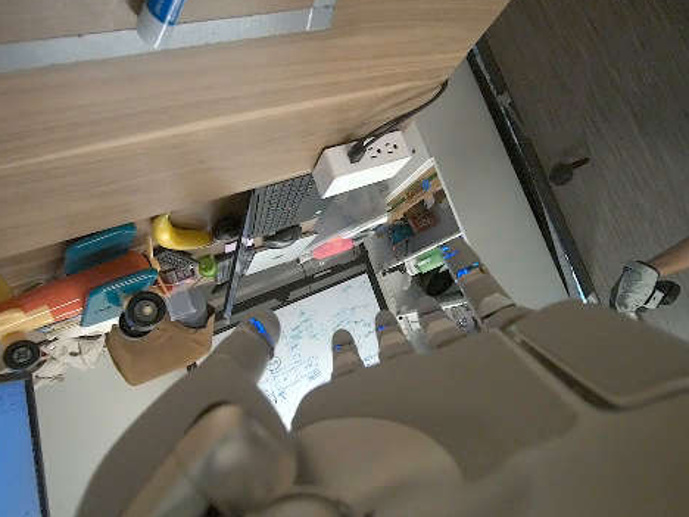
<question>Report the depth value at the toy plane at x=62, y=302. Use metres.</question>
<answer>0.49 meters</answer>
<question>Looking at this photo, what's the depth of the spot at x=414, y=167? Use metres.</question>
<answer>1.61 meters</answer>
<question>From where this photo was taken, how far away is the spot at x=62, y=324? Use metres.</question>
<answer>0.69 meters</answer>
<question>Camera-to-spot at x=52, y=354 range? Use metres.</question>
<answer>1.23 meters</answer>
<question>Work out how much farther the spot at x=189, y=335 lies from the camera than the spot at x=604, y=140 does. Use metres.</question>
<answer>0.28 meters</answer>
<question>How far apart, point to point, are the spot at x=52, y=354 and the toy plane at x=62, y=302? Use metres.</question>
<answer>1.09 meters</answer>
